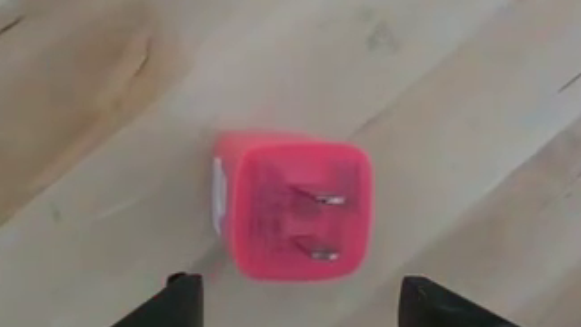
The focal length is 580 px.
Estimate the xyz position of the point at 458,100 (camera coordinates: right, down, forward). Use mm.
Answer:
(54, -20, 194)

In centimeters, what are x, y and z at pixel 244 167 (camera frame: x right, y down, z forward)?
(-1.1, 0.1, 13.8)

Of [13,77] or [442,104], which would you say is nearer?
[13,77]

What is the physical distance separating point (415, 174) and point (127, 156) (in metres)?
0.093

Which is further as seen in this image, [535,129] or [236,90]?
[535,129]

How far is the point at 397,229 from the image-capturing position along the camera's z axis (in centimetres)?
19.5

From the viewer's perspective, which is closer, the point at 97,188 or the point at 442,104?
the point at 97,188

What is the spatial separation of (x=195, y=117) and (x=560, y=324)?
0.513ft

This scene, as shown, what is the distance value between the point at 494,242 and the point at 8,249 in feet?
0.523

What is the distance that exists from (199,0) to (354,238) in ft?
0.264

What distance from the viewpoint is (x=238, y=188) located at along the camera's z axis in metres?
0.138

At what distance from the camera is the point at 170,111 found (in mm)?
168

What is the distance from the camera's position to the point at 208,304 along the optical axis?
0.589 ft

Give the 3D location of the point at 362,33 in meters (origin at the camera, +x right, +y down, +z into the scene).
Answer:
(0.021, -0.040, 0.182)

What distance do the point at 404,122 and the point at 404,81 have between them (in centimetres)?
1.3

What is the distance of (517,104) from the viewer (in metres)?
0.201

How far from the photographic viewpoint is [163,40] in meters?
0.165

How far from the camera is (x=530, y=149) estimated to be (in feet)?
0.671

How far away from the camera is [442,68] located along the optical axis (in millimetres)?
191

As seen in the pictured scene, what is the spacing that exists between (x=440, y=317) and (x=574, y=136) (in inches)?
5.80

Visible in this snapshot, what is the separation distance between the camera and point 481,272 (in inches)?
8.12
